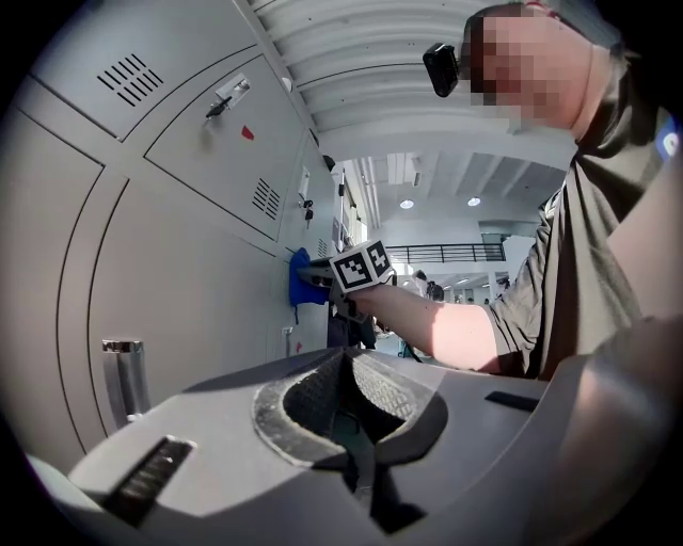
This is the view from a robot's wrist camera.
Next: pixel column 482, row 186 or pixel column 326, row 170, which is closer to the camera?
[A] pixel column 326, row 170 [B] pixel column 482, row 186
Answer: A
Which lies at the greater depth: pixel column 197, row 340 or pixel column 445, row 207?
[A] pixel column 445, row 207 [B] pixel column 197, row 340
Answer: A
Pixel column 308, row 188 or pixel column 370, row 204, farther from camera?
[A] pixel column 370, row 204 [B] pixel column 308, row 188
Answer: A
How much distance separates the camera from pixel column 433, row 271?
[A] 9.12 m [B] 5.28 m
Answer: B
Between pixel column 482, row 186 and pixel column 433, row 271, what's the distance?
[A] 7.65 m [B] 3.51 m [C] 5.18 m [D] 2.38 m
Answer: B
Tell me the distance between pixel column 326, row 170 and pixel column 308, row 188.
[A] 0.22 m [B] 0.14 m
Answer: A
